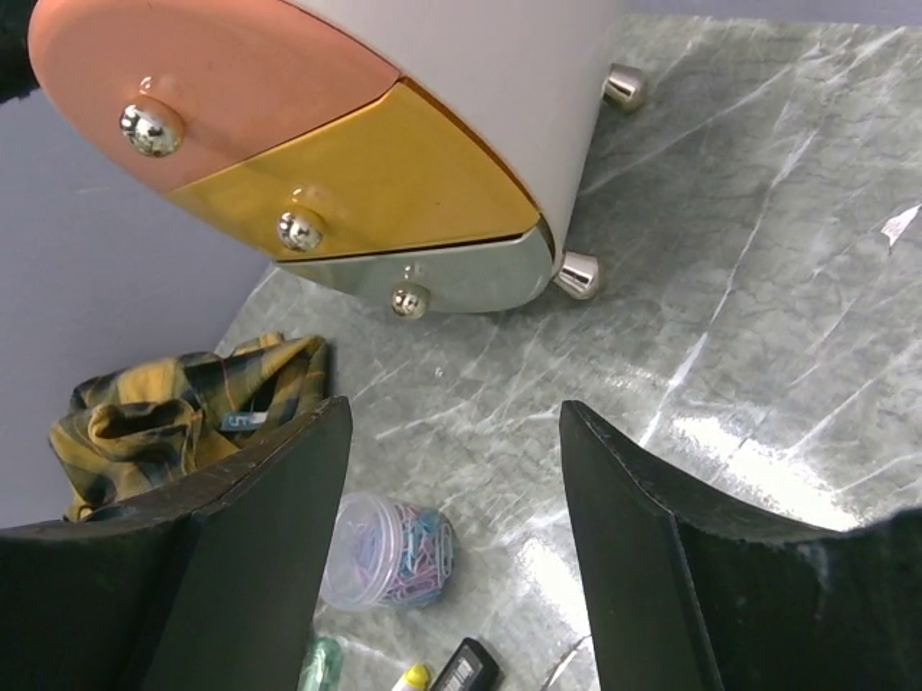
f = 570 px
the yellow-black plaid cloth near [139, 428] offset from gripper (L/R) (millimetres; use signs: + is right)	-252
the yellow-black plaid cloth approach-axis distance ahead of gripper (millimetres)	143
